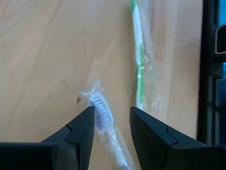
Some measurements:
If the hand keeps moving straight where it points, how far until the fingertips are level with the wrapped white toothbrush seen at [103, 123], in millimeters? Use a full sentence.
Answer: Along the tool axis, the wrapped white toothbrush seen at [103, 123] sits beyond the tool tip by 17 millimeters.
